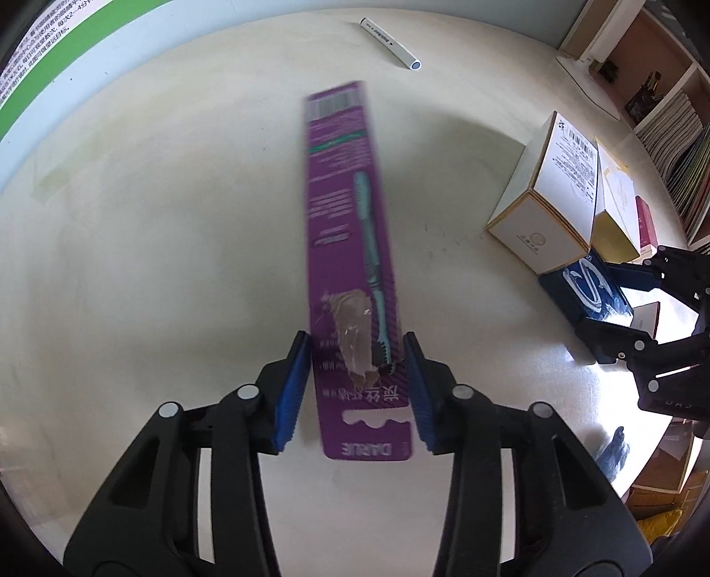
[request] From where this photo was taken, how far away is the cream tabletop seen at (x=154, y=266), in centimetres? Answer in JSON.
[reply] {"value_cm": 11.8}
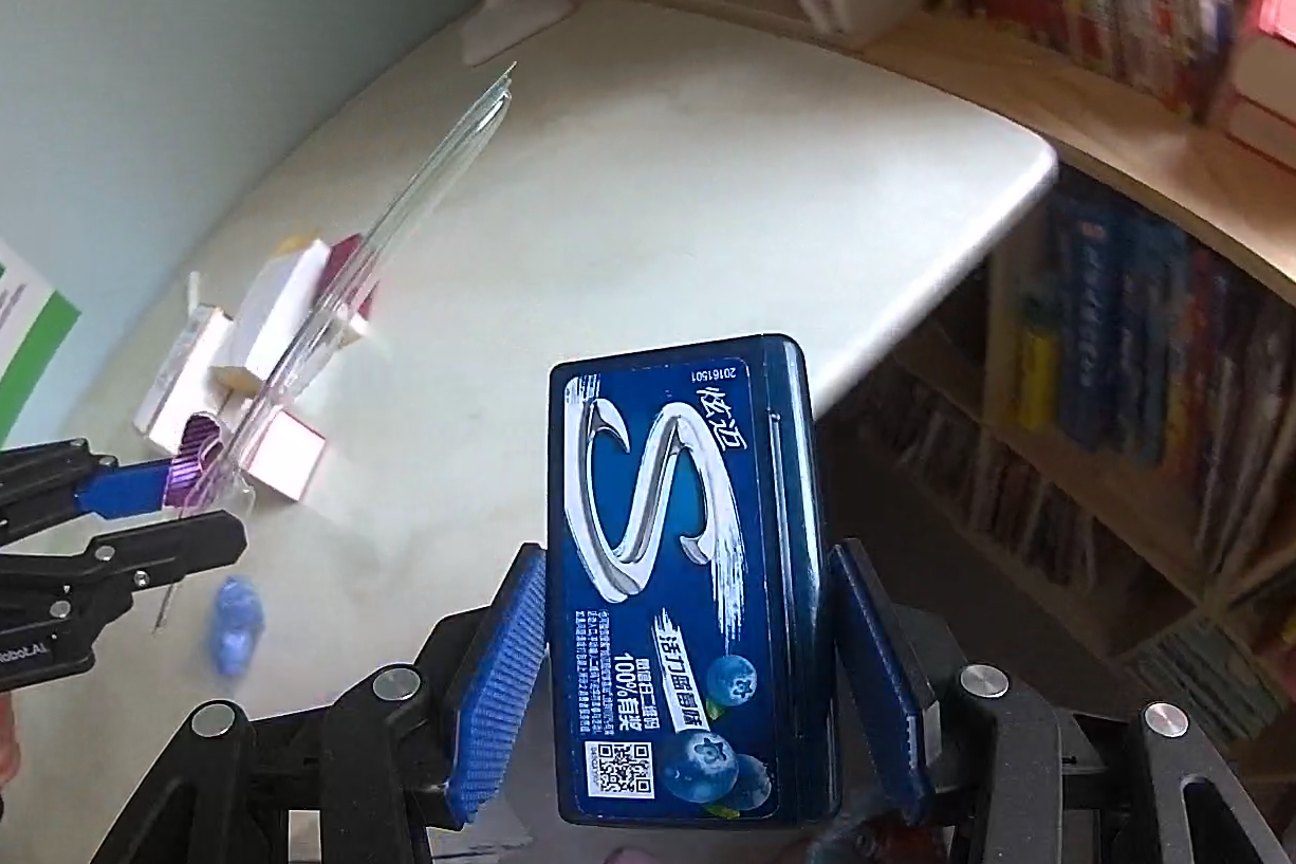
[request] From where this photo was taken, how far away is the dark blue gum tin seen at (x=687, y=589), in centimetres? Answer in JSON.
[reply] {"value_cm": 10.6}
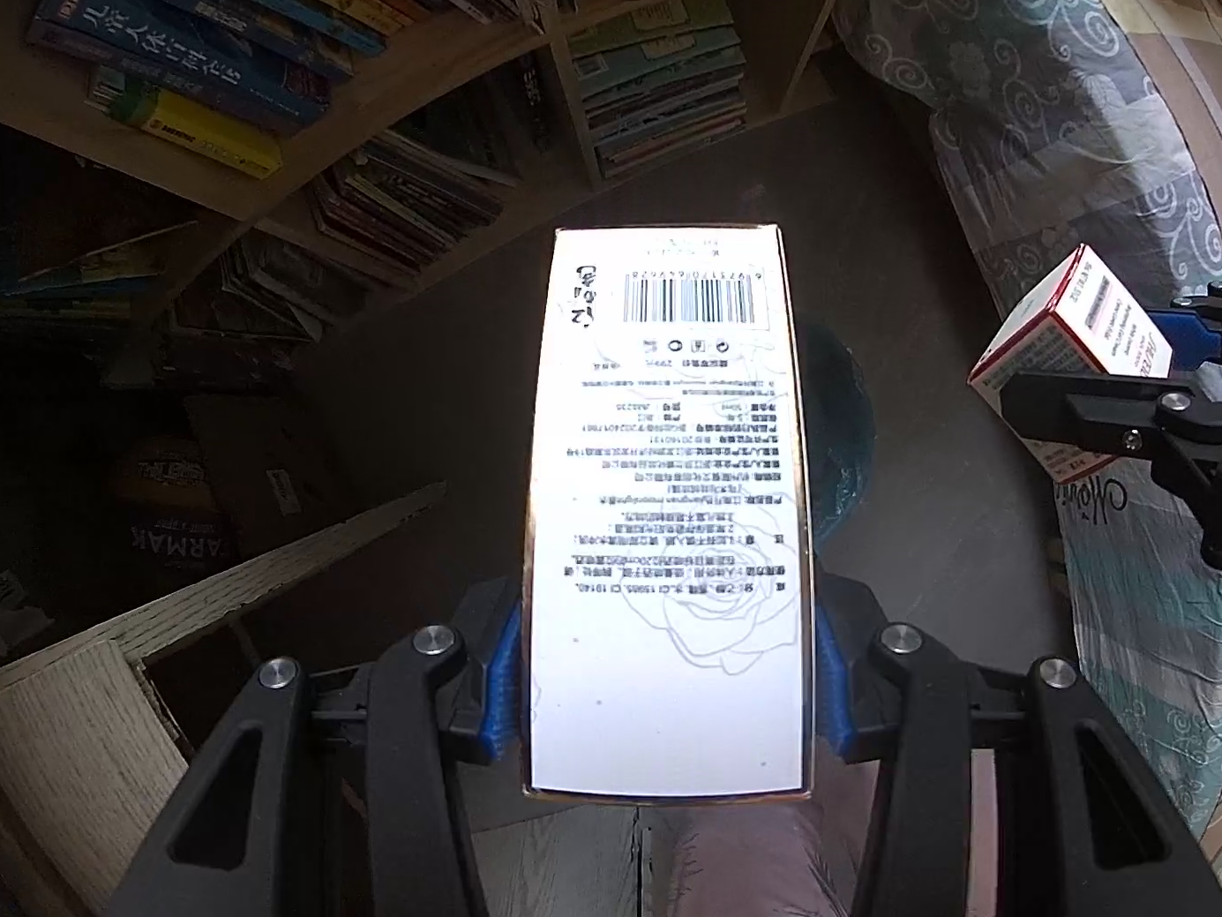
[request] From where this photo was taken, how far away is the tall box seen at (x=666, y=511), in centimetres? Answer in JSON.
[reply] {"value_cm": 8.5}
